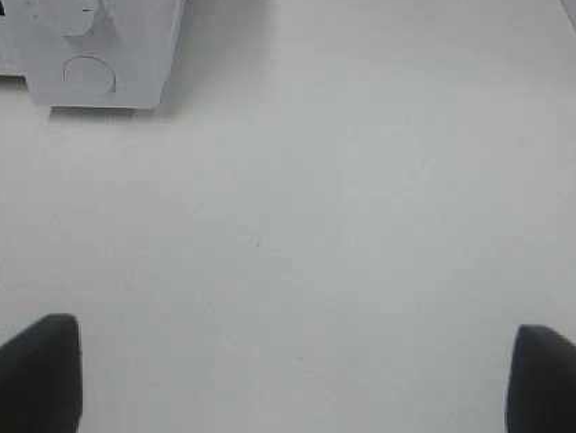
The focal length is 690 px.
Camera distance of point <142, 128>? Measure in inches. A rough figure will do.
21 in, roughly.
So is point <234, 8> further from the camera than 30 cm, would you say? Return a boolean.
true
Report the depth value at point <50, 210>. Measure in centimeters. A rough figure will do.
It's 47 cm away.
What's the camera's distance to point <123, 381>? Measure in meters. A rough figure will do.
Estimated at 0.39 m.
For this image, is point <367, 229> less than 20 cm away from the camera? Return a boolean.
false
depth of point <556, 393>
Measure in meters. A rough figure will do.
Looks like 0.11 m.
